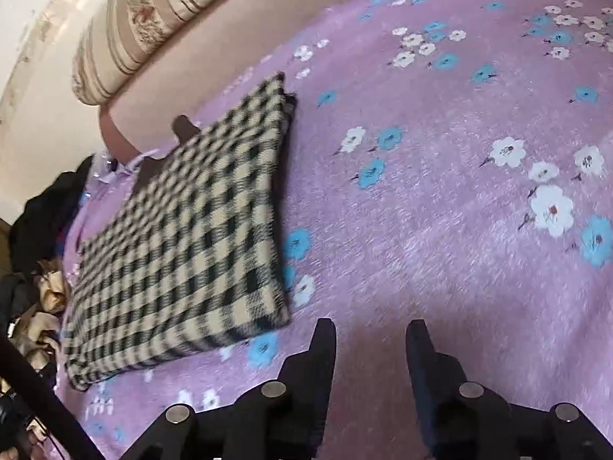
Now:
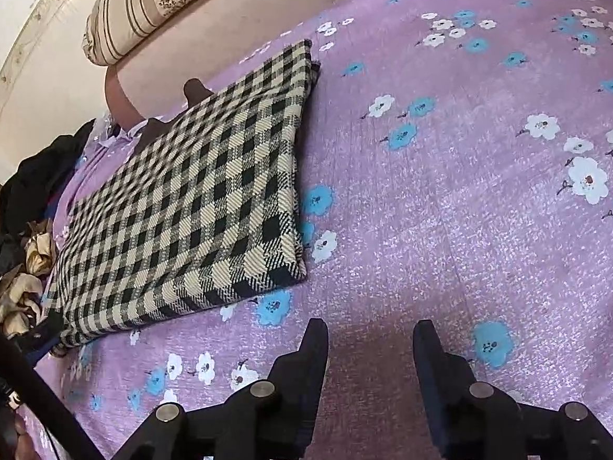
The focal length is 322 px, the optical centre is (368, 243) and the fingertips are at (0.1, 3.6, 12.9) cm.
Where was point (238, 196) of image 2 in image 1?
[224, 246]
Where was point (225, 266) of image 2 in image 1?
[217, 314]
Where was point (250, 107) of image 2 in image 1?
[230, 151]
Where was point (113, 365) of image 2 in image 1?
[132, 400]
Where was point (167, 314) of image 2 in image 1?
[175, 354]
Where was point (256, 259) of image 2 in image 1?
[242, 309]
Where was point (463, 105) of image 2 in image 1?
[430, 133]
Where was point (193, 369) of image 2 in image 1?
[201, 404]
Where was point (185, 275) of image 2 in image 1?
[185, 321]
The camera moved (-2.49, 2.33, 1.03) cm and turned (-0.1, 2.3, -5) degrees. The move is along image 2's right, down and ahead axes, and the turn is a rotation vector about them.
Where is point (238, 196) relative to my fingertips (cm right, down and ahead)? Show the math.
Same point in image 1: (224, 246)
Lens distortion: too large to triangulate
Depth by eye ~ 20.1 cm
Right of the camera ~ -8.7 cm
Down from the camera ~ -3.2 cm
Offset = (right, down, depth) - fingertips = (-8.7, -3.2, 20.1) - (0.1, 3.6, 12.9) = (-8.8, -6.8, 7.2) cm
If I closed now, would that point be between the fingertips? no
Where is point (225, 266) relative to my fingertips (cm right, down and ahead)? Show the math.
Same point in image 1: (217, 314)
Lens distortion: too large to triangulate
Depth by eye ~ 17.3 cm
Right of the camera ~ -8.3 cm
Down from the camera ~ 1.3 cm
Offset = (right, down, depth) - fingertips = (-8.3, 1.3, 17.3) - (0.1, 3.6, 12.9) = (-8.4, -2.3, 4.4) cm
If I closed now, would that point be between the fingertips? no
